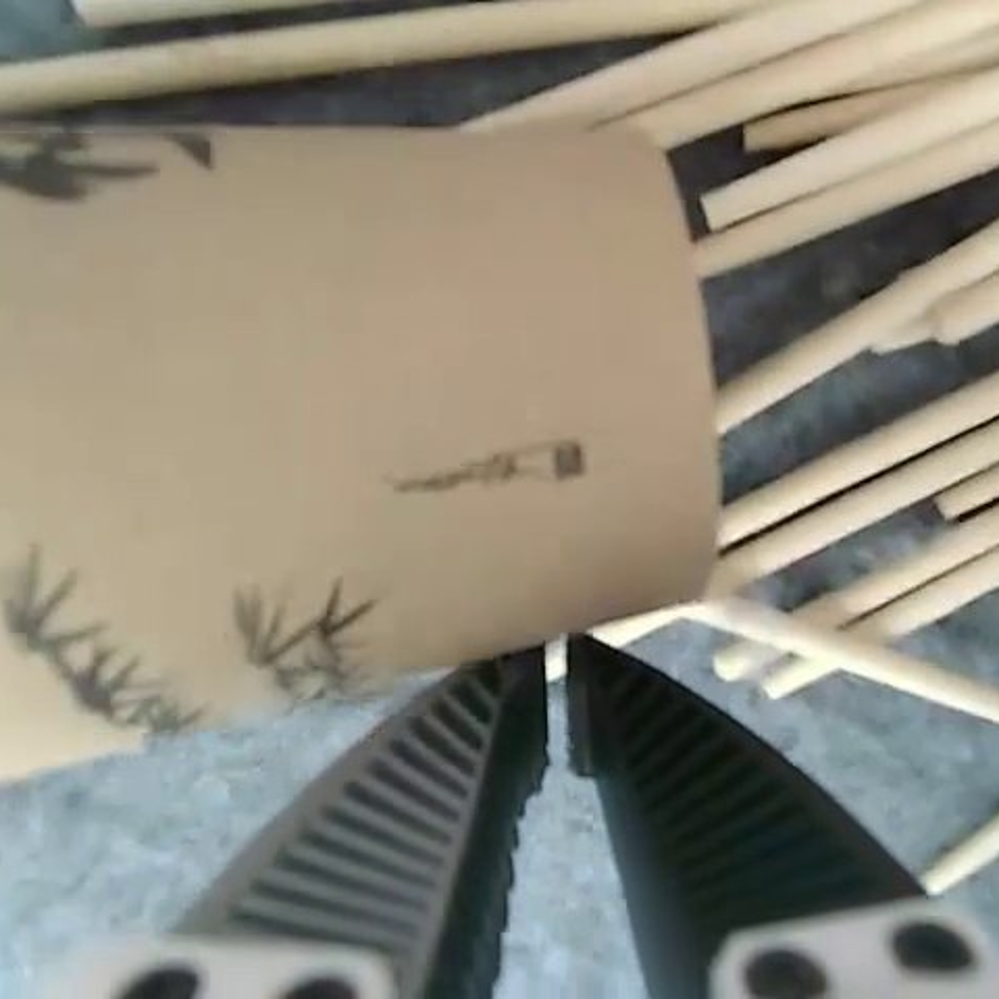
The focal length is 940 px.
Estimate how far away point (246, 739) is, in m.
0.169
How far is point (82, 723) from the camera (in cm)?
8.7
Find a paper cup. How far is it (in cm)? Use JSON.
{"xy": [313, 396], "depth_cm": 8.4}
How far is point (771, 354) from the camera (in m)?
0.141
